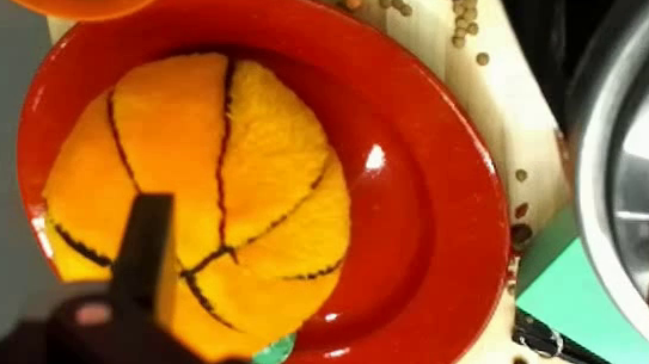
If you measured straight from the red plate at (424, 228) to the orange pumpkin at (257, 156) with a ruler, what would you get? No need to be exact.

About 5 inches.

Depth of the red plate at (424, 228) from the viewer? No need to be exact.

About 17 inches.

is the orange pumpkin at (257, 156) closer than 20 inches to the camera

Yes.

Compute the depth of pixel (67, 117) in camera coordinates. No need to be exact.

About 17 inches.

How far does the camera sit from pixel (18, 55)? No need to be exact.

About 66 inches.

